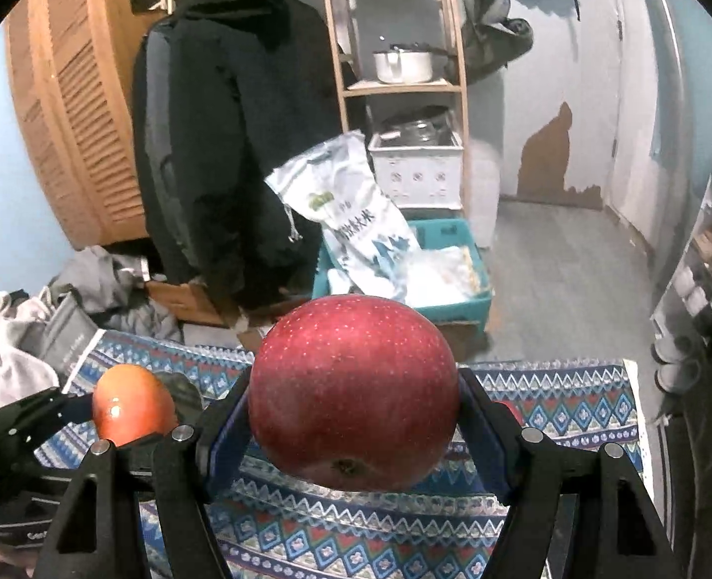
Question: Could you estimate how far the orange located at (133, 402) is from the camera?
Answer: Approximately 5.1 in.

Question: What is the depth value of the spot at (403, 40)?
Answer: Approximately 28.1 in.

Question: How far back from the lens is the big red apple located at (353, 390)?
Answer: Approximately 3.1 in.

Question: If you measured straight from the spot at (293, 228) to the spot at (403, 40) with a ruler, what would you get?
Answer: Approximately 27.8 in.

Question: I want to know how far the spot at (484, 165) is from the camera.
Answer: Approximately 37.6 in.

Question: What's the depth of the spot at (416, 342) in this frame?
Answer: Approximately 3.6 in.

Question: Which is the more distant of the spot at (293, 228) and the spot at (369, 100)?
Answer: The spot at (369, 100).

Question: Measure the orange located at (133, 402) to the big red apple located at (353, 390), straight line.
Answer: Approximately 5.3 in.

